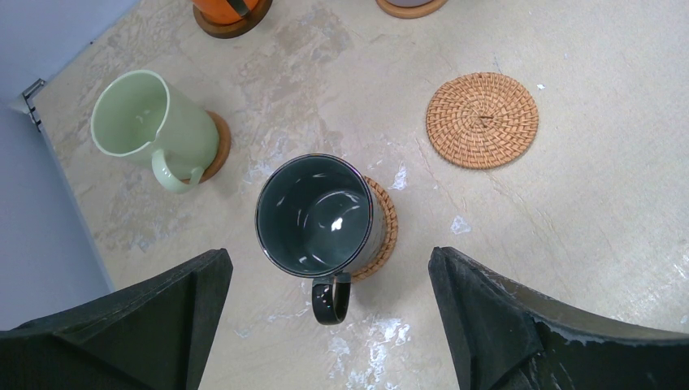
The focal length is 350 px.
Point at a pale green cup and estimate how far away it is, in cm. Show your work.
Position in the image: (166, 121)
Endpoints: (133, 162), (180, 92)
Size in the image = sqrt((180 - 133)**2 + (162 - 92)**2) = 84 px
Physical size ~ 7.8 cm
Distance = focal length * physical size / size in the image = 350 * 7.8 / 84 = 32.5 cm
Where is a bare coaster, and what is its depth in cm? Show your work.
Position in the image: (482, 114)
Endpoints: (426, 121), (538, 121)
Size in the image = 538 - 426 = 112 px
Physical size ~ 9.9 cm
Distance = focal length * physical size / size in the image = 350 * 9.9 / 112 = 30.9 cm
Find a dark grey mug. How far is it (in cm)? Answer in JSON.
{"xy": [319, 213], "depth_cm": 33.2}
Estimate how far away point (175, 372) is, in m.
0.10
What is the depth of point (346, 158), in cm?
35.6
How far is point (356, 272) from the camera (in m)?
0.32
